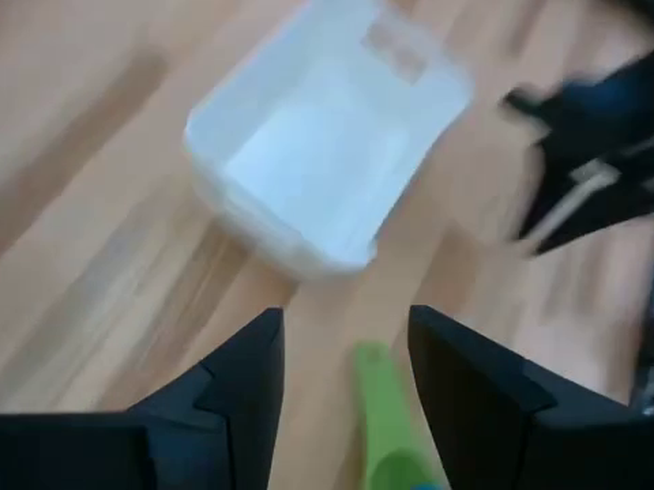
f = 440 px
1. Find the depth of point [300, 339]. [meters]
roughly 0.320 m
2. At what distance from the camera does point [549, 346] appear (meters)?
roughly 0.420 m
3. Now determine: point [117, 373] or point [307, 211], which is farther from the camera?
point [307, 211]
4. Which one is more distant from the lens: point [108, 360] or point [604, 381]?
point [604, 381]
5. How far from the camera would you say point [70, 214] is (meters)?
roughly 0.281 m
